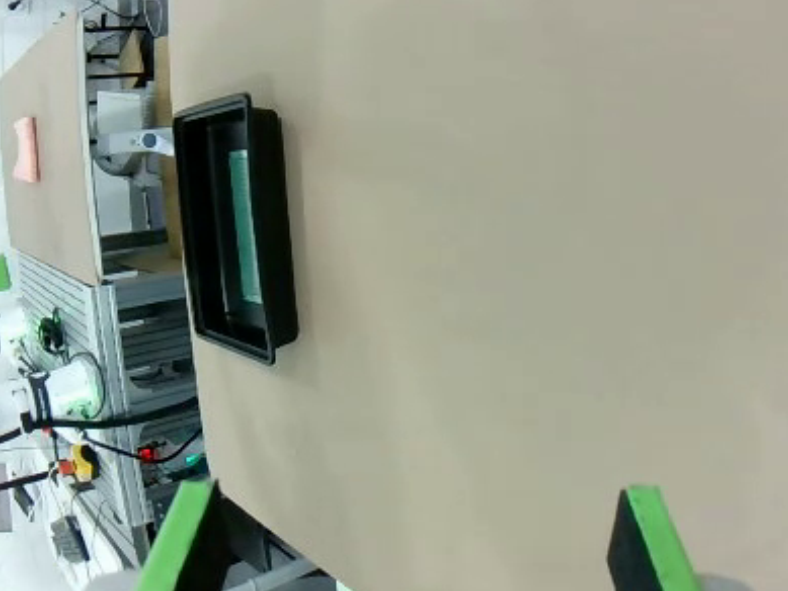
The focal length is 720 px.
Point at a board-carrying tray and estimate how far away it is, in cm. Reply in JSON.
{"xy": [213, 227], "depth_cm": 58.2}
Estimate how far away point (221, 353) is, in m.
0.630
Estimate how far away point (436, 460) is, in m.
0.422
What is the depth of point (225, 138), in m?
0.548
